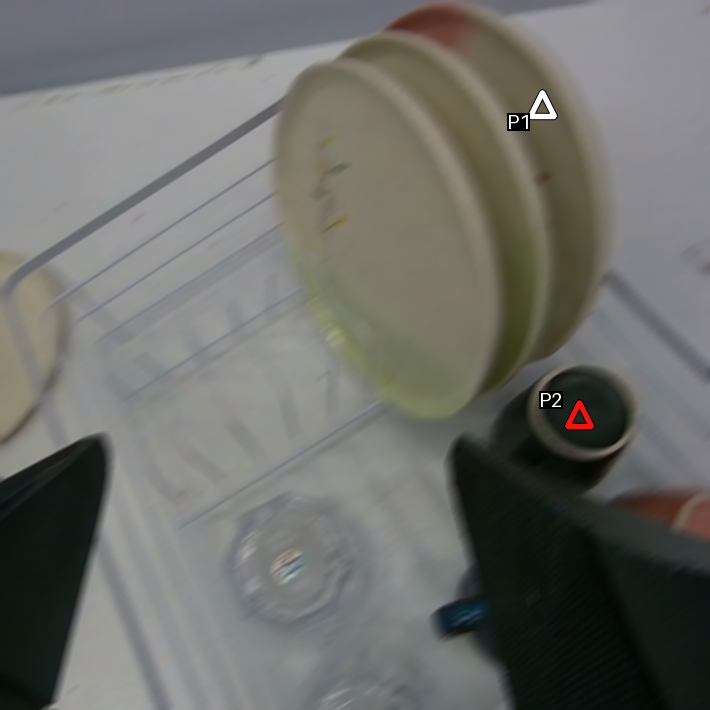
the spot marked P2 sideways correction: Right: 15.1 centimetres.
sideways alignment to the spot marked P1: Right: 11.5 centimetres.
